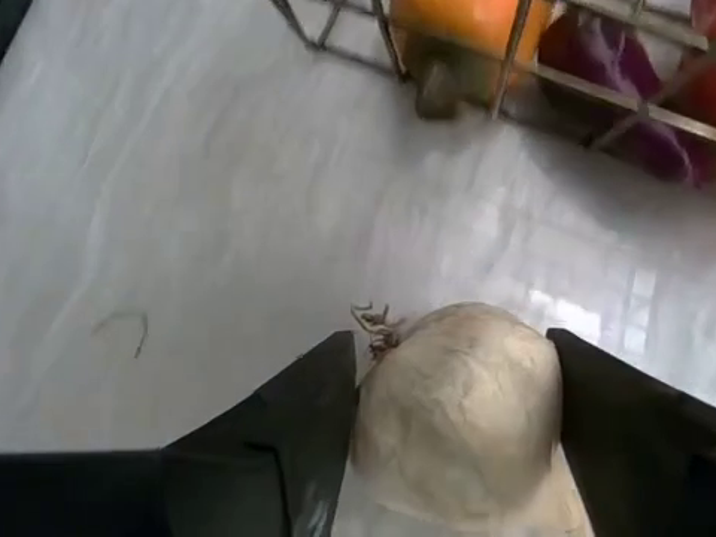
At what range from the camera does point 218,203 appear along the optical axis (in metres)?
0.15

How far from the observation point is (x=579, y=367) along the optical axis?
0.08 metres

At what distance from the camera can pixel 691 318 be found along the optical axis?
0.13 meters

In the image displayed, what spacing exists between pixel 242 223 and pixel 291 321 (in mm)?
33

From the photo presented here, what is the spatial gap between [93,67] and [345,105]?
8.2 cm

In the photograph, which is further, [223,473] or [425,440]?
[425,440]

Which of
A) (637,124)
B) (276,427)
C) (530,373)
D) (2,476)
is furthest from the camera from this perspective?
(637,124)

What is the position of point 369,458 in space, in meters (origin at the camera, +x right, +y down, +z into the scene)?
(0.002, 0.037, 0.095)

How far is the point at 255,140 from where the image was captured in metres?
0.15

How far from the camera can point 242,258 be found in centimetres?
14.2

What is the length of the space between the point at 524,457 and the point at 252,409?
1.94 inches

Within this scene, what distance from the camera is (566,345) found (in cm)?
9.3

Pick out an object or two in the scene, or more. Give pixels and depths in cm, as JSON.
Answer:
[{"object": "garlic", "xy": [460, 410], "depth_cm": 8.5}]

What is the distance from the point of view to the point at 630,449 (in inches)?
2.69

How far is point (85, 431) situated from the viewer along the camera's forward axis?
0.447 ft

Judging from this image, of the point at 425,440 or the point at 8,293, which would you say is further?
the point at 8,293

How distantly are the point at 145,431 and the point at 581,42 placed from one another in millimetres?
152

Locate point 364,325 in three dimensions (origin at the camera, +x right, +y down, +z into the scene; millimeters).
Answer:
(2, 16, 133)
